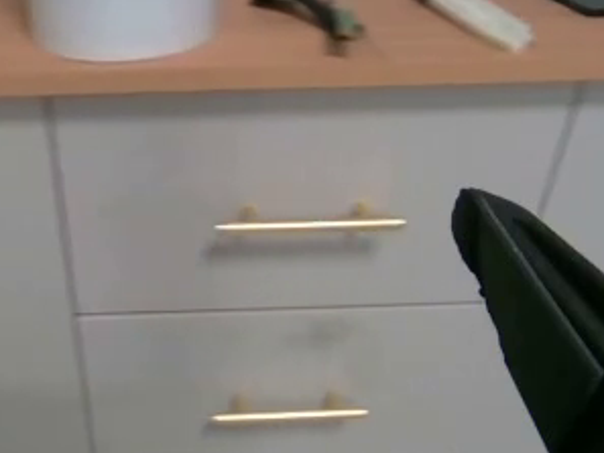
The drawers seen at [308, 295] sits 60.6 centimeters from the camera.
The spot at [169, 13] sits 45.2 centimeters from the camera.
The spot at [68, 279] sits 54.7 centimeters from the camera.
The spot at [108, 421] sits 65.1 centimeters from the camera.
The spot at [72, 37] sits 44.6 centimeters from the camera.
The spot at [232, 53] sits 48.3 centimeters from the camera.
